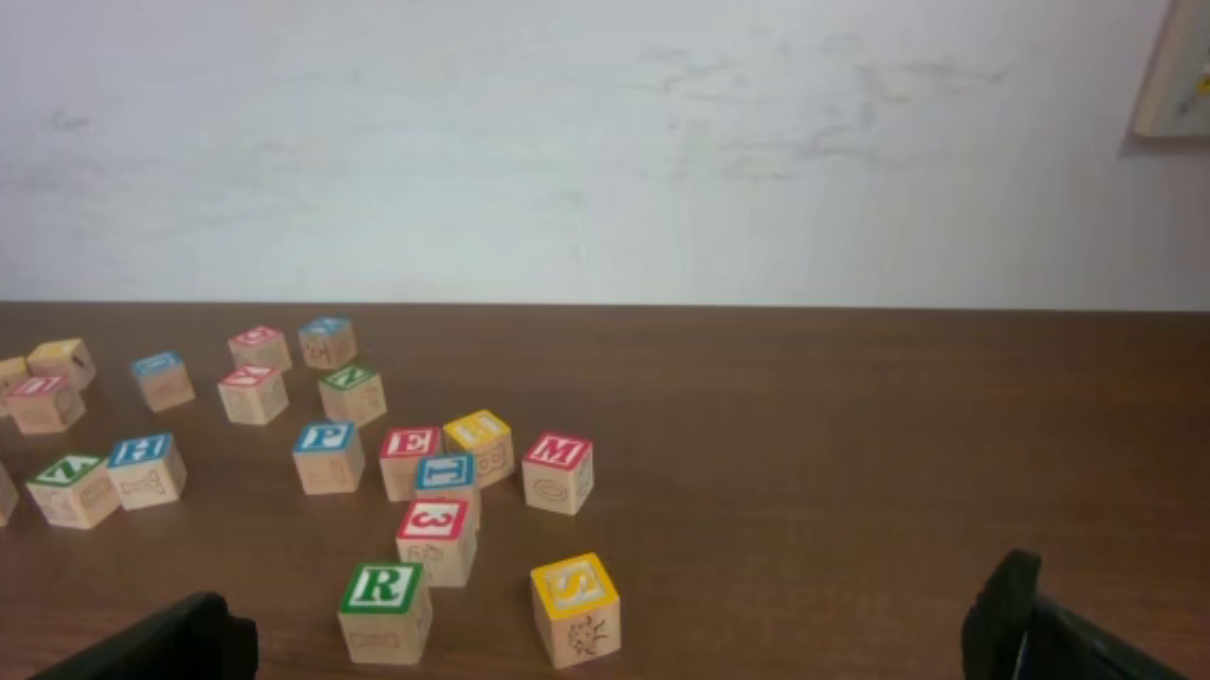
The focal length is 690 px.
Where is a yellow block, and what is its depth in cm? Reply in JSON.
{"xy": [571, 583], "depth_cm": 29.4}
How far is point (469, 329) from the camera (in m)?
0.602
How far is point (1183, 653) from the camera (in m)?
0.286
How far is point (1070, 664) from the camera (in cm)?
7.3
